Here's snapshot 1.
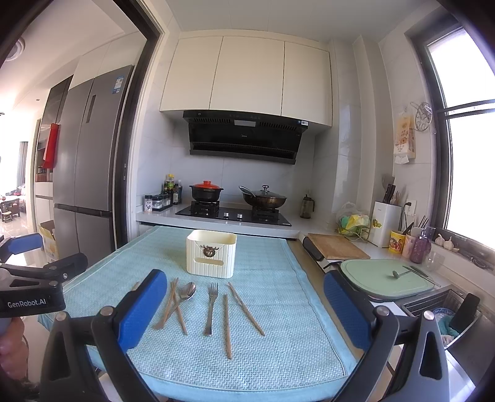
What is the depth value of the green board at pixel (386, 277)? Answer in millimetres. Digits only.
483

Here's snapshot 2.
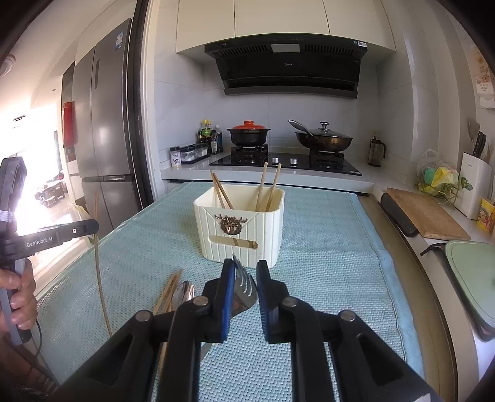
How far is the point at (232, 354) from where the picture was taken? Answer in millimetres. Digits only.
203

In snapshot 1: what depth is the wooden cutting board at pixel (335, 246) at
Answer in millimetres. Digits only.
790

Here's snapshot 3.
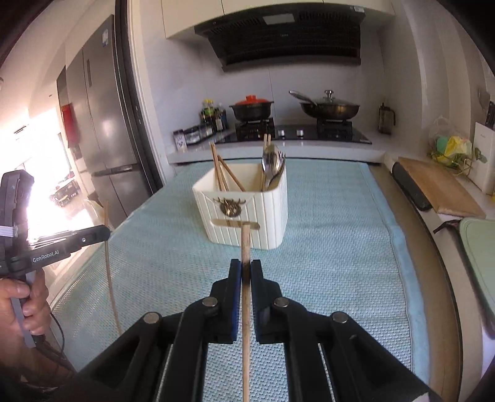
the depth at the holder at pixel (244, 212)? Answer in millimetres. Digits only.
319

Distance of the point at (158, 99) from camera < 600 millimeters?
No.

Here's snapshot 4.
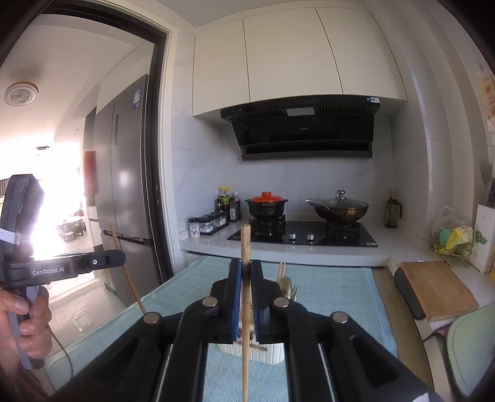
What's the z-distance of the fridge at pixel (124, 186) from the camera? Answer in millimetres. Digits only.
1043

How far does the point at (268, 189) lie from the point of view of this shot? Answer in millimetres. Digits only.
1344

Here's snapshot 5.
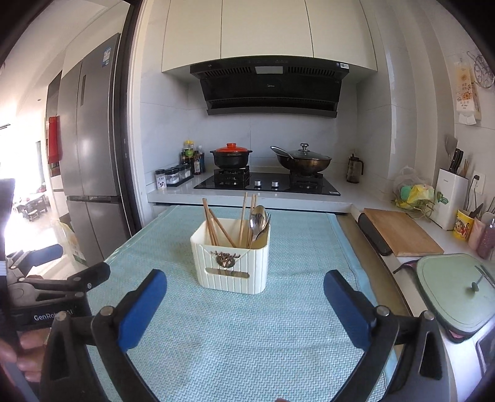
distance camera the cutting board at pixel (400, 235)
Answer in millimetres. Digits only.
438

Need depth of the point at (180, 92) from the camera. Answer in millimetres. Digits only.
1101

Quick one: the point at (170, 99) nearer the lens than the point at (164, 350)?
No.

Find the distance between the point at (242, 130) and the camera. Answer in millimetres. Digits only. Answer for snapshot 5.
1266

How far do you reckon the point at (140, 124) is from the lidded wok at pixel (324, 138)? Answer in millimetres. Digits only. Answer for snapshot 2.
894

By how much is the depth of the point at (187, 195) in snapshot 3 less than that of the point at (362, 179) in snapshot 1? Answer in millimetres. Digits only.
456

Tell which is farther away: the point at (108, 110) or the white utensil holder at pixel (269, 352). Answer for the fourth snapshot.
point at (108, 110)

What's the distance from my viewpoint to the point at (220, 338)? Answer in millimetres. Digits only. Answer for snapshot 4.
68

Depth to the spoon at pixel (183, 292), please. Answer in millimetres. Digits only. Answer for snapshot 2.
284

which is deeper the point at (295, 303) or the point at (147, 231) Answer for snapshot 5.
point at (147, 231)

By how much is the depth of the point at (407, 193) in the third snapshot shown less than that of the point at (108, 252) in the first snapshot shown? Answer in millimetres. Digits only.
671

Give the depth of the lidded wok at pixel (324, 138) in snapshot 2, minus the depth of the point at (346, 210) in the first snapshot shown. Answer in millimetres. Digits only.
-281

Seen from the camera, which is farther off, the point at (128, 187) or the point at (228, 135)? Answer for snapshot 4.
point at (228, 135)

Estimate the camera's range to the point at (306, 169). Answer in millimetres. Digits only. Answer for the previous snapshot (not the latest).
1218

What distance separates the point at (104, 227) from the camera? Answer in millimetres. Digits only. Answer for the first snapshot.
1034

